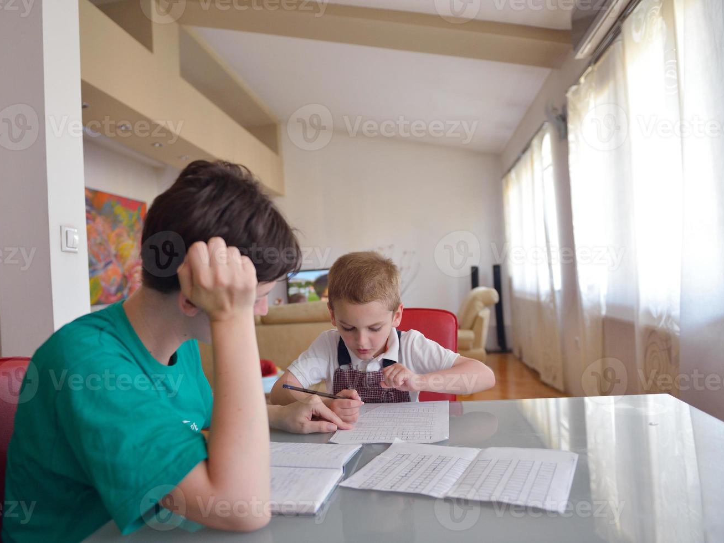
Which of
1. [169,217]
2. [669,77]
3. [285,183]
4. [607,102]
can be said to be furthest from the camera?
[285,183]

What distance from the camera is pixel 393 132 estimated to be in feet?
23.5

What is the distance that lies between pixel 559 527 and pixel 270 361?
112 inches

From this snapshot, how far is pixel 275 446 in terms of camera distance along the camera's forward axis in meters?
1.05

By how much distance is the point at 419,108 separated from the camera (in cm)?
591

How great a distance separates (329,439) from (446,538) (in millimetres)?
482

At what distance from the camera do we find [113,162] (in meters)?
5.40

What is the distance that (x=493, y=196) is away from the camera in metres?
7.42

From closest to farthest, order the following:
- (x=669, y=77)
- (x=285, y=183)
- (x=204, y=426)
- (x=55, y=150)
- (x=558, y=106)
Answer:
(x=204, y=426) < (x=55, y=150) < (x=669, y=77) < (x=558, y=106) < (x=285, y=183)

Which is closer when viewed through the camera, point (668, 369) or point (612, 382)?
point (668, 369)

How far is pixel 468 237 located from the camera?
7.47 m

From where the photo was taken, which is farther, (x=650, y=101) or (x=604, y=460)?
(x=650, y=101)

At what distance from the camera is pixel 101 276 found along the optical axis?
16.5 ft

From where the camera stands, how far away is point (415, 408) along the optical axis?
50.6 inches

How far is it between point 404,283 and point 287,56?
3.55 m

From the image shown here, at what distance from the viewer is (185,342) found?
1.09m

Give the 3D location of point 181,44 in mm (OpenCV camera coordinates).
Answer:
(-1736, -2178, 5010)

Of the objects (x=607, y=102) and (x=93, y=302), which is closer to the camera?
(x=607, y=102)

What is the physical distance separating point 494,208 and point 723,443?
22.1ft

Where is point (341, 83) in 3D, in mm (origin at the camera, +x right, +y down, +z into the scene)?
(-224, -2028, 5672)

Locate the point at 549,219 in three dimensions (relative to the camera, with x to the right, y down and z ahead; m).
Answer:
(1.62, -0.45, 4.62)

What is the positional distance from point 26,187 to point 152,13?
9.53ft

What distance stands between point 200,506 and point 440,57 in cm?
445
